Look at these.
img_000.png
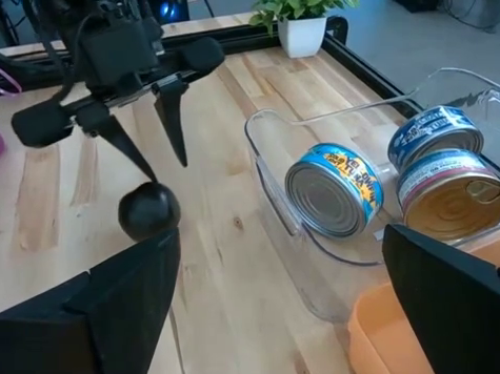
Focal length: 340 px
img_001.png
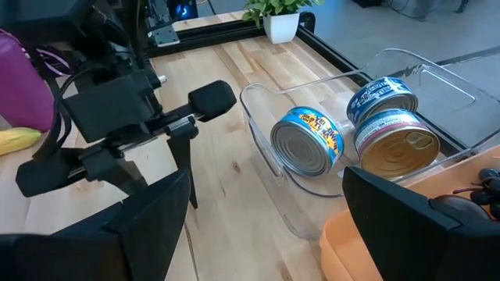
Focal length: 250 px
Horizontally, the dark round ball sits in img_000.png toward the left.
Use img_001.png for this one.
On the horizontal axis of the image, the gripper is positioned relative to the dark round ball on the left.
